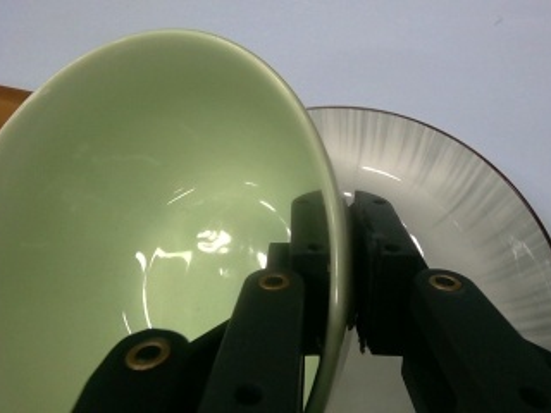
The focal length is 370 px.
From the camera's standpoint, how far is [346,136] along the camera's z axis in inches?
6.98

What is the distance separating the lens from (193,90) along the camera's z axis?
145mm

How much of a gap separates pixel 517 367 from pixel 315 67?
0.751ft

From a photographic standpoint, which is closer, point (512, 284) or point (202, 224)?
point (512, 284)

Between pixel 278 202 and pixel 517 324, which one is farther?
pixel 278 202

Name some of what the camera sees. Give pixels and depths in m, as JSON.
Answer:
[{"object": "plate", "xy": [470, 224], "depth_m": 0.145}, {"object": "bowl", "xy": [142, 233], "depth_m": 0.186}]

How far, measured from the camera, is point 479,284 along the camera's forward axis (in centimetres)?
14.0

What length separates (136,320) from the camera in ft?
0.58

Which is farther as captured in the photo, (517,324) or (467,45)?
(467,45)

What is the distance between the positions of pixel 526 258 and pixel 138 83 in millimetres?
158

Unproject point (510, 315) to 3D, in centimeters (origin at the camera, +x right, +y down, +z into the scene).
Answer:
(8.5, 3.9, 12.9)

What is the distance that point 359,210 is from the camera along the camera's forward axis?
9.6 cm

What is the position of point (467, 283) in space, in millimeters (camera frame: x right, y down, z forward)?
(36, 15, 68)

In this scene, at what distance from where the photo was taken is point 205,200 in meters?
0.18

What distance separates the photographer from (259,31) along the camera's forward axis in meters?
0.29

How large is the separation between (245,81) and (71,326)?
132 millimetres

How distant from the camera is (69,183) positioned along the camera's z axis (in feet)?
0.56

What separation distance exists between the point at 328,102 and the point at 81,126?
0.13 metres
